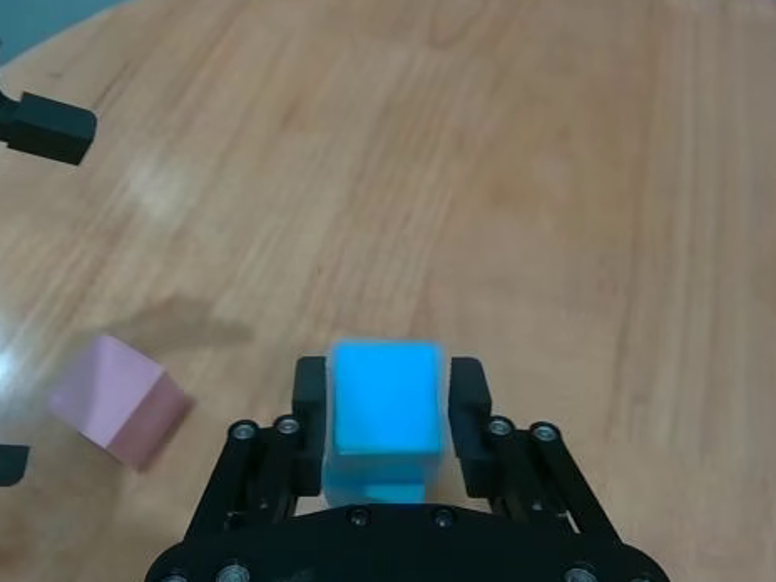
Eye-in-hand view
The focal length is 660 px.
Does the pink block at x=116, y=395 stretch wider than 3.4 in?

Nope

For this image, determine the depth of the pink block at x=116, y=395.

Roughly 8 in

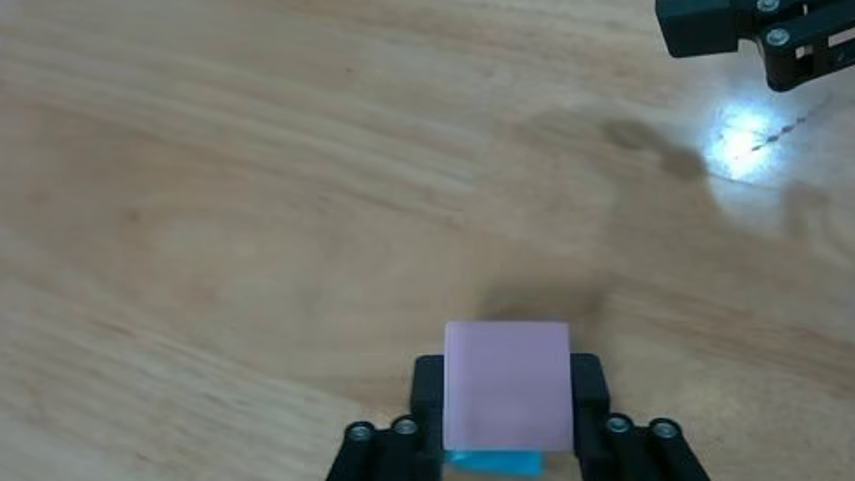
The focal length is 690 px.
For this image, determine the depth of the pink block at x=509, y=392.

Roughly 6 in

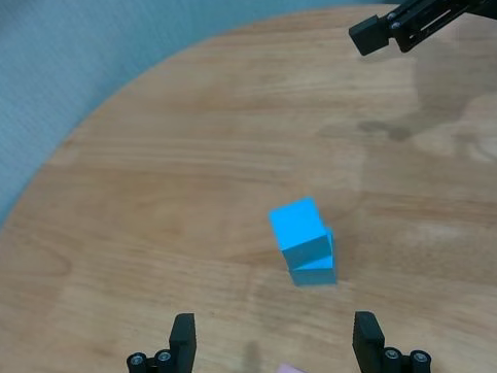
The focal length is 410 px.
For this image, determine the depth of the blue block at x=302, y=235.

Roughly 10 in

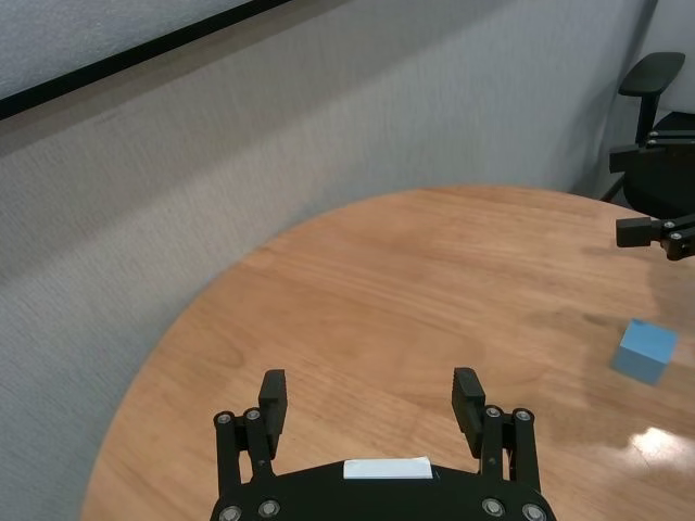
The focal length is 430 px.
For this image, determine the depth of the blue block at x=647, y=344.

Roughly 12 in

